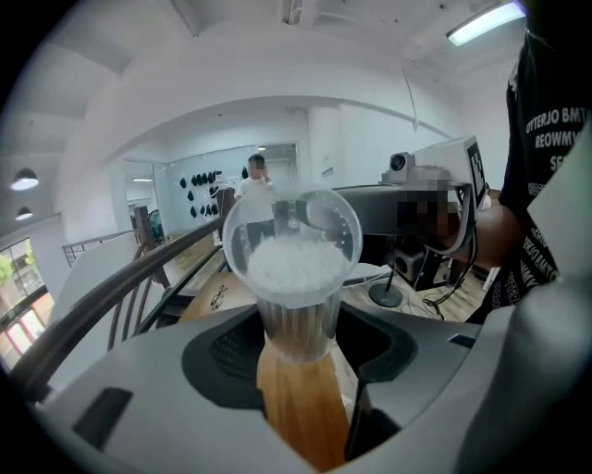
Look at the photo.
The point at (317, 118) and the point at (412, 268): which is further from the camera? Answer: the point at (317, 118)
how far apart the point at (245, 133) and the point at (359, 155)
I need it in m. Answer: around 2.74 m
Between the point at (298, 139) and the point at (412, 268), how far is it, in m? Answer: around 3.54 m
If I drew a straight line from the point at (256, 184) to the point at (317, 118), how long would it be, in m? Answer: around 1.57 m
Please tell me the depth of the point at (369, 146) as seen from the camera. I need it in m. Answer: around 1.21 m
